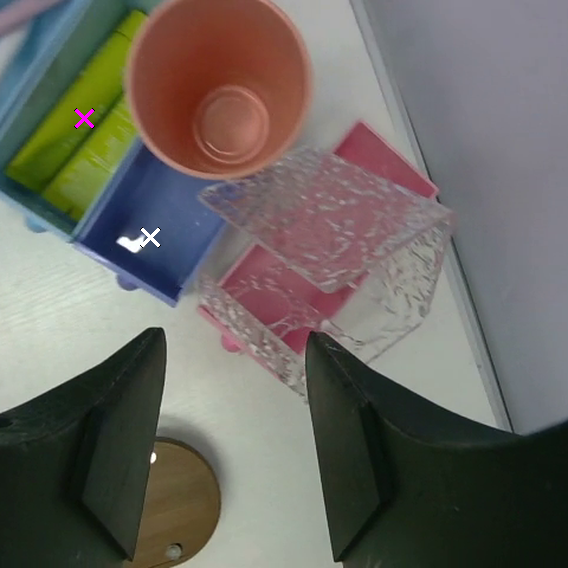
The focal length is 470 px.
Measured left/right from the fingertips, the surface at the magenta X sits eleven centimetres left.
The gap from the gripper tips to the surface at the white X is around twenty-three centimetres.
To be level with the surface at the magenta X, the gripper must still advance twenty-two centimetres.
